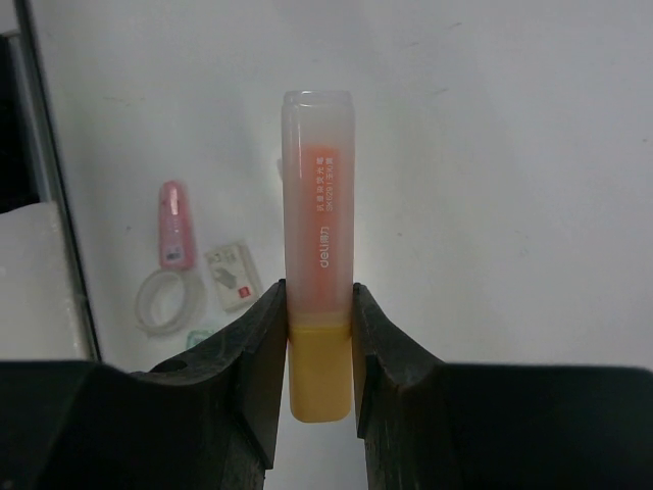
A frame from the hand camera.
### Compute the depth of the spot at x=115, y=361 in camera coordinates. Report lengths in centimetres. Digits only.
34.0

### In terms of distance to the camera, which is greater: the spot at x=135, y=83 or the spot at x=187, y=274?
spot at x=135, y=83

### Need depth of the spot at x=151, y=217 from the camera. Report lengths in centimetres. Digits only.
37.4

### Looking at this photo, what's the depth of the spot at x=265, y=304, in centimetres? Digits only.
11.8

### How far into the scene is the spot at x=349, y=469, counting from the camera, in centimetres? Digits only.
31.9

